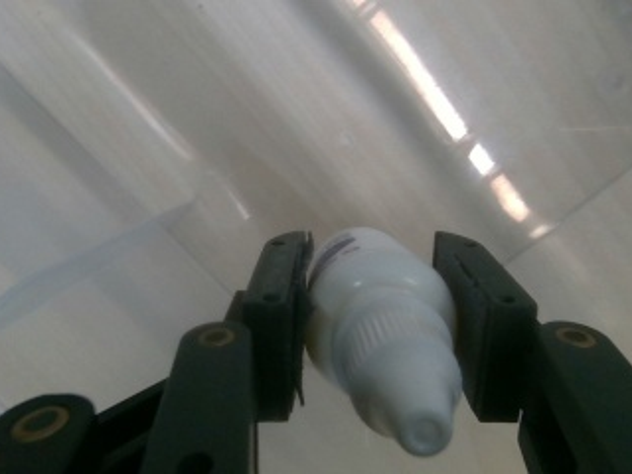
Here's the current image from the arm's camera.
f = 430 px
Question: Let me check the distance from the point at column 478, row 352 to the small white dropper bottle near column 380, row 328. In centimeters, please. Digits only. (Use "null" if it's out of view.)
Answer: 1.9

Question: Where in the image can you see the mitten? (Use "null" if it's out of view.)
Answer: null

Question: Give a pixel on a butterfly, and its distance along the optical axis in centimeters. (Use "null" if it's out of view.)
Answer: null

